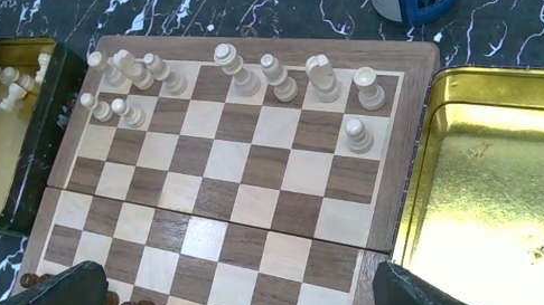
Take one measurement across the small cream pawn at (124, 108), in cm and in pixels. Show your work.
Real span ~ 2.8 cm
Edges: (115, 99), (141, 125)
Apparent span = sqrt((141 - 115)**2 + (125 - 99)**2) = 37 px
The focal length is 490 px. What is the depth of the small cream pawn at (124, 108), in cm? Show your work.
Depth = focal length * real span / apparent span = 490 * 2.8 / 37 = 37.1 cm
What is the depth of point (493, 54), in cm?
32.4
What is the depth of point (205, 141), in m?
0.36
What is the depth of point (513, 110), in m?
0.31
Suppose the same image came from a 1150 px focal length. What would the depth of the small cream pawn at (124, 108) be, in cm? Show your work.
Depth = focal length * real span / apparent span = 1150 * 2.8 / 37 = 87.0 cm
